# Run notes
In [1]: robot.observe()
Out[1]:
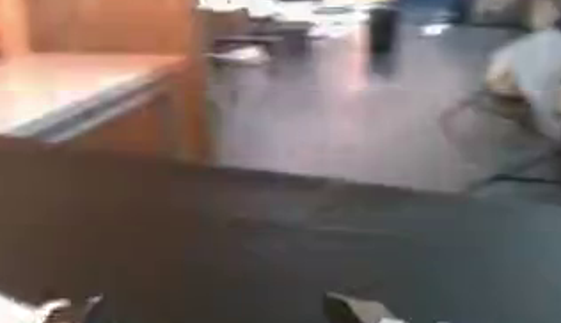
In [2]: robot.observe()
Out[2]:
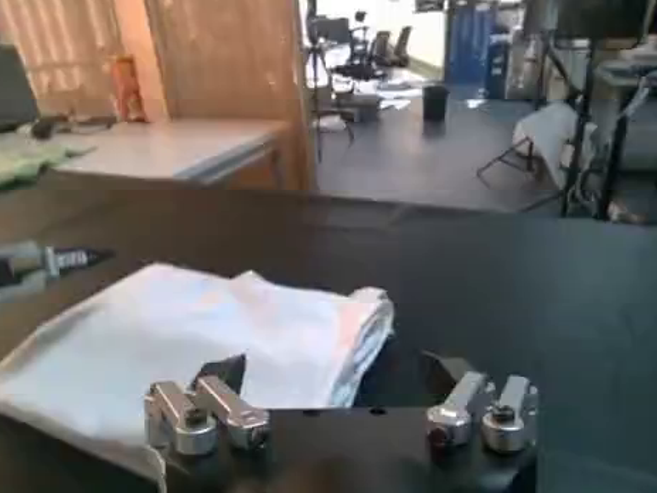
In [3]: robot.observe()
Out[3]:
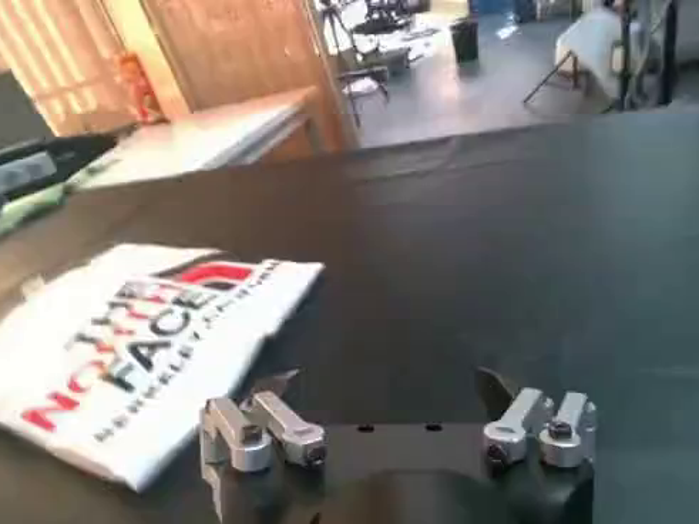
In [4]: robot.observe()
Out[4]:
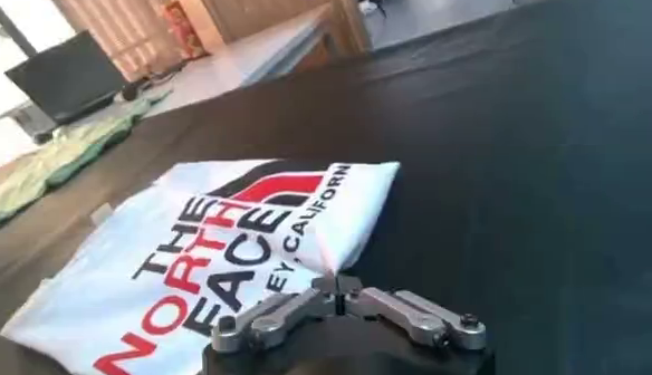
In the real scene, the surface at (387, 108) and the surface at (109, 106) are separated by 4.5 feet, point to point.
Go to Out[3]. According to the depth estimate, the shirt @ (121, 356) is 1.3 feet from the camera.
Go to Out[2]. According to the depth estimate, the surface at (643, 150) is 11.7 feet from the camera.
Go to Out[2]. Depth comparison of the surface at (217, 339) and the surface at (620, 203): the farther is the surface at (620, 203).
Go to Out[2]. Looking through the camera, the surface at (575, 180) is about 7.5 feet away.
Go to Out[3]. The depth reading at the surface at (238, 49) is 5.1 feet.
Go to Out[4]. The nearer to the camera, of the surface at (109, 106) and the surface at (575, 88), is the surface at (575, 88).
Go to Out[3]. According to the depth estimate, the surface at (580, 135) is 1.7 feet from the camera.
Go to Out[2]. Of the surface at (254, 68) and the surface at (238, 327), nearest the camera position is the surface at (238, 327).
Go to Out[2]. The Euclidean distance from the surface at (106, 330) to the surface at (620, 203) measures 9.9 feet.
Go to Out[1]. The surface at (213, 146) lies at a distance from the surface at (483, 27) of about 19.1 feet.
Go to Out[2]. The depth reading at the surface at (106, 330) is 1.4 feet.
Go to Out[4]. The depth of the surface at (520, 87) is 1.0 feet.
